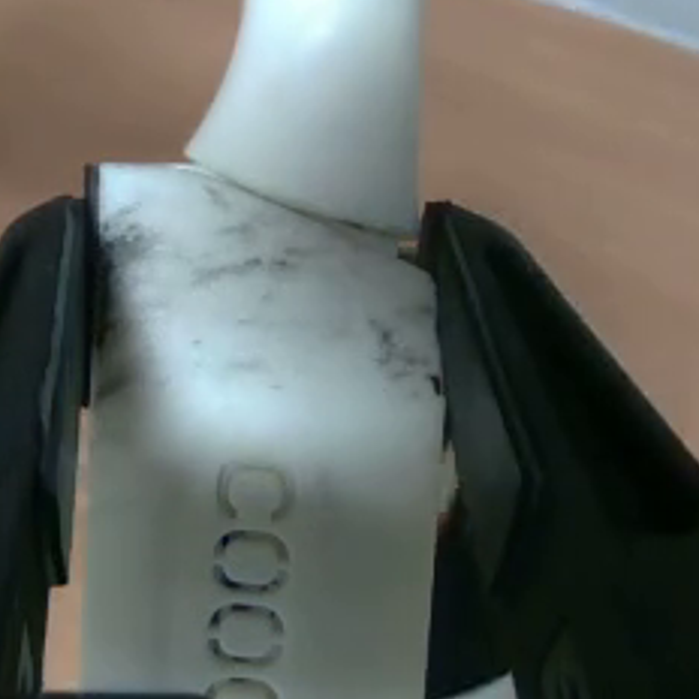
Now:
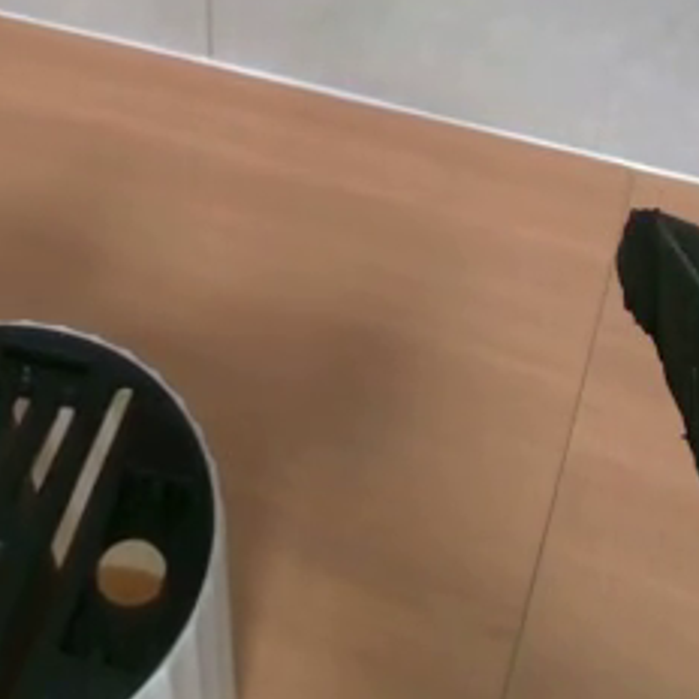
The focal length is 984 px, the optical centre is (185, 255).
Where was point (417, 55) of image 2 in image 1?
out of view
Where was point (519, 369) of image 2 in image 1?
out of view
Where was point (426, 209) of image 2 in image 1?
out of view
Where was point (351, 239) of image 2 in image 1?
[653, 190]
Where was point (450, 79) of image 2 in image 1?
out of view
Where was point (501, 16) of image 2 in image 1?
out of view
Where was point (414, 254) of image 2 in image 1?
out of view
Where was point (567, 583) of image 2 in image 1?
out of view
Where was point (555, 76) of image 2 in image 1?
out of view
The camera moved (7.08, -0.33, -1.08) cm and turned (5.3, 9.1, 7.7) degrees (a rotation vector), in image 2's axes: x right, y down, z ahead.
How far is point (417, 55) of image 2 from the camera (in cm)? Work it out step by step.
Match in image 1: out of view, so can't triangulate
Depth by eye ≈ 64.7 cm
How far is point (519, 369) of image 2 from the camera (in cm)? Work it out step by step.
Match in image 1: out of view, so can't triangulate
Depth by eye ≈ 53.0 cm
